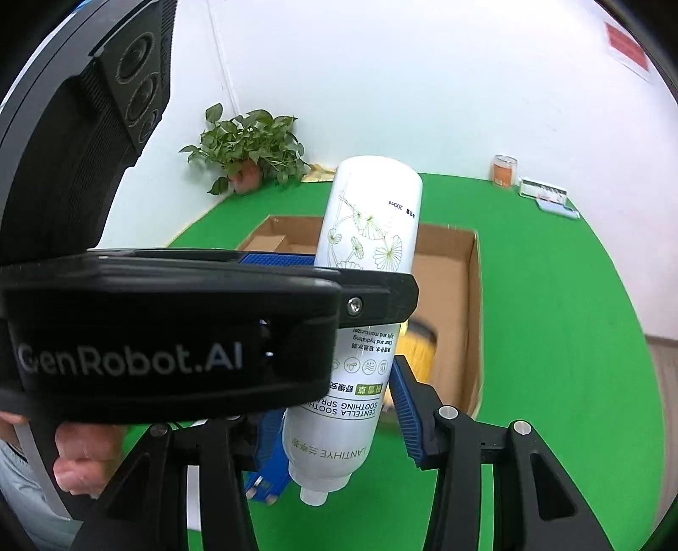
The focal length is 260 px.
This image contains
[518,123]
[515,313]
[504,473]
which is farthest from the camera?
[518,123]

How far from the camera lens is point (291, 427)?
0.111m

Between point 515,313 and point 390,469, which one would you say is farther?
point 515,313

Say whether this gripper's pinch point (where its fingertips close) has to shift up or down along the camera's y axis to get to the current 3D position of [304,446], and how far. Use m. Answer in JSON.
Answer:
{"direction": "down", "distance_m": 0.033}

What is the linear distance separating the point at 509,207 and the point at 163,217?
1150 millimetres

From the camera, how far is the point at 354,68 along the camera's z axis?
2.074 feet

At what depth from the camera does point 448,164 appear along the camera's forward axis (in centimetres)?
77.3

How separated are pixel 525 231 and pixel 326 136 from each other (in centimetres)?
74.0

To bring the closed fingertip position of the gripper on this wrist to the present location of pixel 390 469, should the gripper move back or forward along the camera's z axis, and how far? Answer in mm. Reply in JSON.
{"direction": "forward", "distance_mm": 122}

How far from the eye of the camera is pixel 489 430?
0.072 metres

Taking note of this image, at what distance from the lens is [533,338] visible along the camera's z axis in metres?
0.328

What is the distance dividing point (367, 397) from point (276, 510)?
0.842 ft

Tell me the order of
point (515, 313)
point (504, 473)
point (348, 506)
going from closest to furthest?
point (504, 473), point (348, 506), point (515, 313)

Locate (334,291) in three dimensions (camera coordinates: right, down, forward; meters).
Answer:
(-0.001, -0.001, 0.056)

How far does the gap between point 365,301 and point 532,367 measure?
36.3 centimetres

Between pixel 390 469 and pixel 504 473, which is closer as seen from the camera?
pixel 504 473

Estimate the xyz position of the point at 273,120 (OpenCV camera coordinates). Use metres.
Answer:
(-0.246, -0.644, 0.797)

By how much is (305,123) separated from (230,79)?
1.399 ft

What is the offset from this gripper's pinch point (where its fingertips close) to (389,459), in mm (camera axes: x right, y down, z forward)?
(56, 154, 130)

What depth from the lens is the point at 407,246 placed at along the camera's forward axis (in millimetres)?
106

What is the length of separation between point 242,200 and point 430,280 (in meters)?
0.800

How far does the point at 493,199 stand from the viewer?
0.651m

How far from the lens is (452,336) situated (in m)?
0.359

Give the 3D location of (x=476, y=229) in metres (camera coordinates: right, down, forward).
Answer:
(0.322, -0.153, 0.553)

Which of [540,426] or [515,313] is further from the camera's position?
[515,313]

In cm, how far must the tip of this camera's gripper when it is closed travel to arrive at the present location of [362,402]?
2.7

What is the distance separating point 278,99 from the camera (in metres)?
0.787
